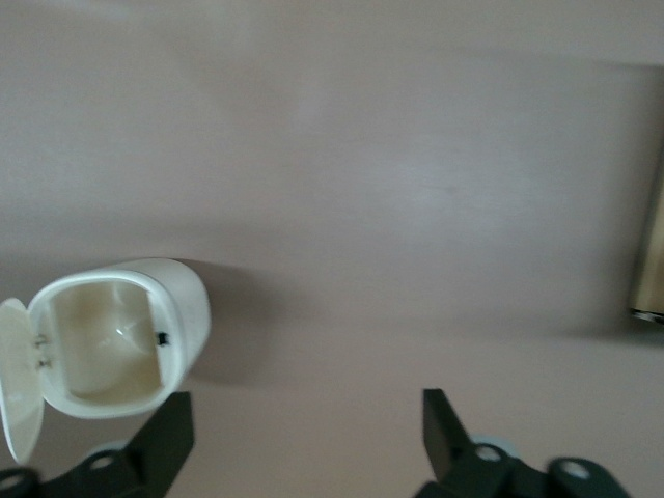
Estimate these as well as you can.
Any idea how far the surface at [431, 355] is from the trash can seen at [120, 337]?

36.0 cm

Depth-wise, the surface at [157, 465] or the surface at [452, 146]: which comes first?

the surface at [157, 465]

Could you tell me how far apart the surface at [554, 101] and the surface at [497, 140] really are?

8.2 cm

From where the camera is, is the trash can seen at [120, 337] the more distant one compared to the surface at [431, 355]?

no

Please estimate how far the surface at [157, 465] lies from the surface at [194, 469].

47.2 cm

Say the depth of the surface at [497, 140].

47.4 cm

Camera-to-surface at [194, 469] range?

50.7 cm

